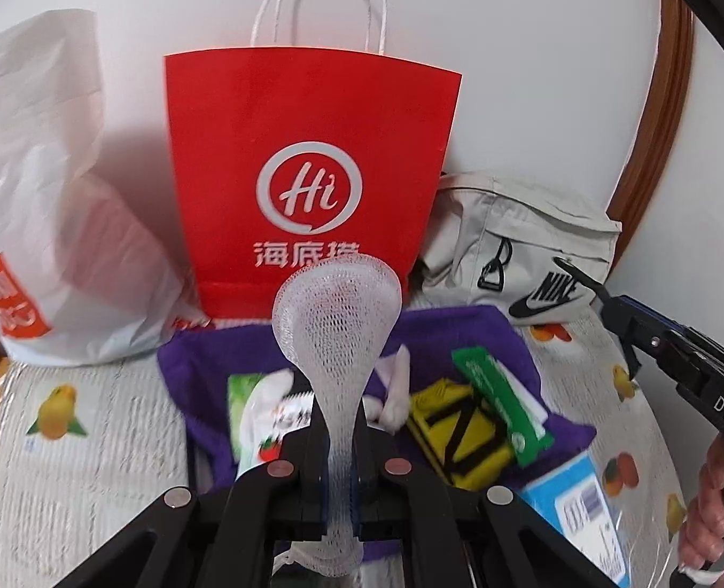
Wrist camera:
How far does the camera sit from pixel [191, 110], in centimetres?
About 19.0 centimetres from the camera.

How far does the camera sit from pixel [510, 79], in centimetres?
About 33.2 centimetres from the camera.

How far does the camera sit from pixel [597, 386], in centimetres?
About 36.6 centimetres from the camera.

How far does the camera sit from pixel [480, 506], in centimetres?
About 6.1 centimetres from the camera.

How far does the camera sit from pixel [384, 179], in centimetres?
About 26.3 centimetres from the camera.

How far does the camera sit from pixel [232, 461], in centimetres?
About 21.4 centimetres from the camera.

